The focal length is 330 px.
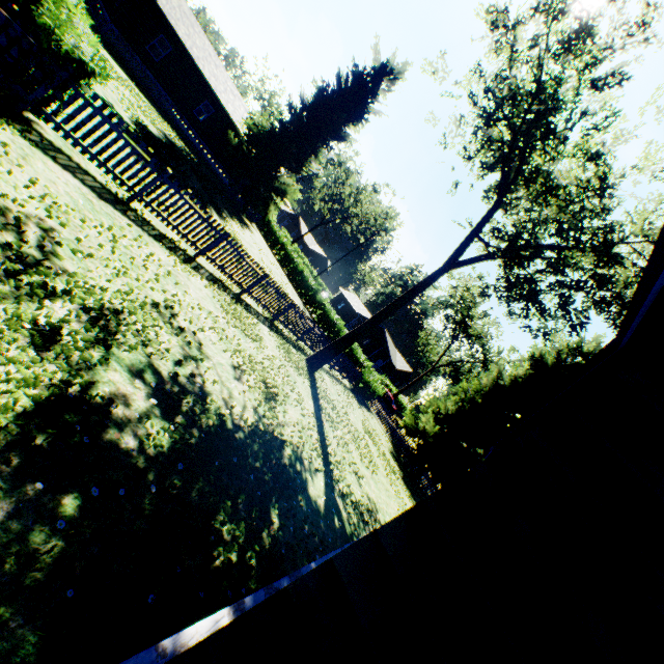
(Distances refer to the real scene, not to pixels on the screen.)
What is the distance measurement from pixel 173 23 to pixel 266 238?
1899 cm

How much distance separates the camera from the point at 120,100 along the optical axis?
51.6 feet

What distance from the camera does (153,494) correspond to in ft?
12.7

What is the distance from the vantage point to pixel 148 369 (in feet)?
17.1

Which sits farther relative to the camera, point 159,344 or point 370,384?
point 370,384

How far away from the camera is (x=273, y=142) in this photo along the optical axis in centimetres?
2952

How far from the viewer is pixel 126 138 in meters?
7.68

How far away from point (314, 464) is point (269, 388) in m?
2.41

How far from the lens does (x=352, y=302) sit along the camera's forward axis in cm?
6725

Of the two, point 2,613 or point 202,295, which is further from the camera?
point 202,295

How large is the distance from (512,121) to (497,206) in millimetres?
4682

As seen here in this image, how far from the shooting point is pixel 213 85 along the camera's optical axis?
1091 inches

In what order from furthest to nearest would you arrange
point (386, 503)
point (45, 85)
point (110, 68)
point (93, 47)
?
1. point (110, 68)
2. point (386, 503)
3. point (93, 47)
4. point (45, 85)

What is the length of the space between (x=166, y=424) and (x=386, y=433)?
79.8 ft

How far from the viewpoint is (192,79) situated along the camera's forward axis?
2750 centimetres

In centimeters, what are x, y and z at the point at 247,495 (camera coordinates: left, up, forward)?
(139, -269, 547)

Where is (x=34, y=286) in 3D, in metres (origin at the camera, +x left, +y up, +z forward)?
(3.71, 0.56, 4.14)

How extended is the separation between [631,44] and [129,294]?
1826 centimetres

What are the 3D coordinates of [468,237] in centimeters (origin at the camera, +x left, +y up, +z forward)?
(-678, 472, 1650)

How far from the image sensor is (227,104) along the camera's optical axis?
2975cm

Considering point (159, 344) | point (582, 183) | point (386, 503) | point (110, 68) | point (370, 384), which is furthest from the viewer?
point (370, 384)

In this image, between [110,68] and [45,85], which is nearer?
[45,85]

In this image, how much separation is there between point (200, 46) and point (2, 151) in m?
31.2
